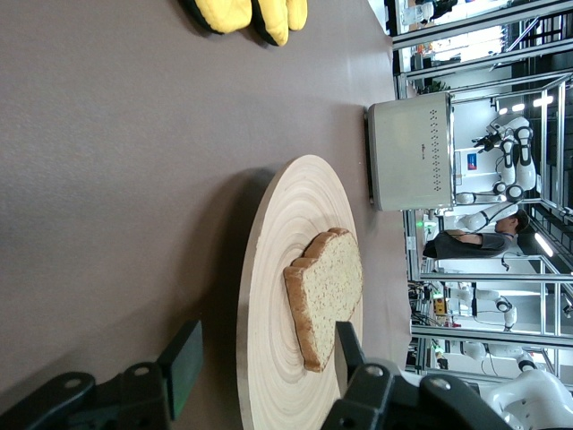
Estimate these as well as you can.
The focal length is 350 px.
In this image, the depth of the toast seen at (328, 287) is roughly 36cm.
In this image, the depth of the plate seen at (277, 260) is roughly 30cm.
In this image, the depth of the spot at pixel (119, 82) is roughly 18cm.
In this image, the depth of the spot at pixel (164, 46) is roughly 21cm.
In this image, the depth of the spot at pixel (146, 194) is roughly 19cm.
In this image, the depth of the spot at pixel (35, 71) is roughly 14cm.
